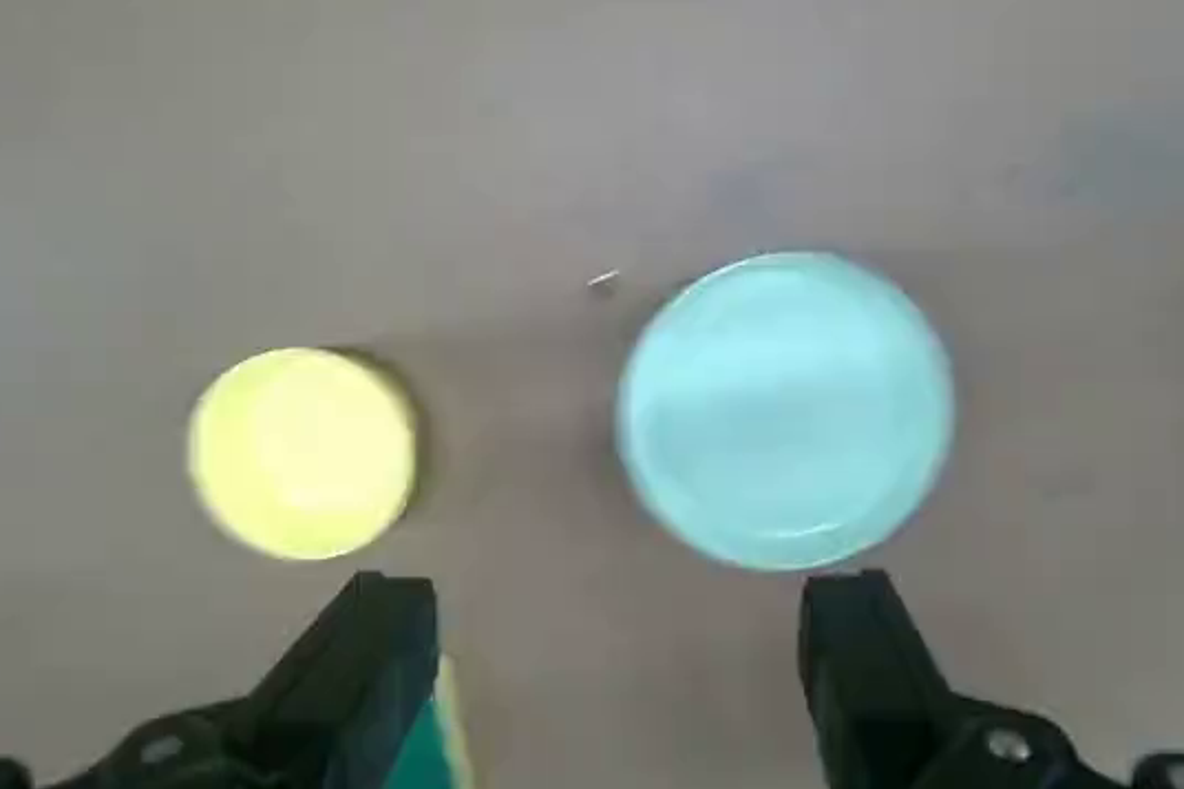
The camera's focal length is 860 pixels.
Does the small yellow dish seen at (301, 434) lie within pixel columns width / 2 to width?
No

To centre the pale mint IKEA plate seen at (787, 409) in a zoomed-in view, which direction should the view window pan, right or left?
Right

